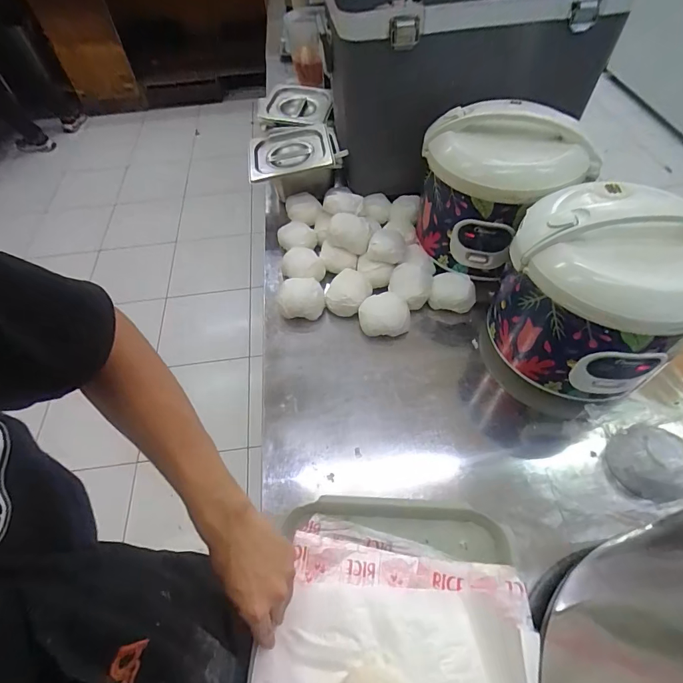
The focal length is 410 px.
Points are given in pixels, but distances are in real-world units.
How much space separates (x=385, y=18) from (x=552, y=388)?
61.1 cm

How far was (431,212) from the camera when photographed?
0.670 m

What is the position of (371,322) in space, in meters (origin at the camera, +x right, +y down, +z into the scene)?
(0.050, -0.032, 0.691)

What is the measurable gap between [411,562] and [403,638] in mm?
76

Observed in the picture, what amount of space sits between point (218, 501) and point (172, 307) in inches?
63.84

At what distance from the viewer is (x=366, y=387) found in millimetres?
644

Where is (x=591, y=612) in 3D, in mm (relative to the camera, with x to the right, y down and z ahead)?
(245, 266, 398)

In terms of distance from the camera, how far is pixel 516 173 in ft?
2.113

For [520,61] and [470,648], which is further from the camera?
[520,61]

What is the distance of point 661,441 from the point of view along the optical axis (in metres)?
0.508

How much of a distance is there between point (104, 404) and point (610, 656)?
517mm

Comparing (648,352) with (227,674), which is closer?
(227,674)

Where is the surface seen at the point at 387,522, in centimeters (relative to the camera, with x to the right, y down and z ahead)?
(5.9, 23.6, 52.8)

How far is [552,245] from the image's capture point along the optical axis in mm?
490

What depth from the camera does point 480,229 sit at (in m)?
0.646

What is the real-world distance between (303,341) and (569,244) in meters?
0.416

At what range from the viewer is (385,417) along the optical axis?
61.7 centimetres

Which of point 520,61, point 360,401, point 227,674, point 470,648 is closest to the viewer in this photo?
point 227,674

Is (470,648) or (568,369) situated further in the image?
(568,369)

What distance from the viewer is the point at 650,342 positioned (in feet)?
1.522

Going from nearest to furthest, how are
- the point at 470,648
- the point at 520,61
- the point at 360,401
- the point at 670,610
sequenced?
the point at 670,610
the point at 470,648
the point at 360,401
the point at 520,61

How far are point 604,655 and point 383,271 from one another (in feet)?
1.870

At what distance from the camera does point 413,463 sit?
0.587 metres
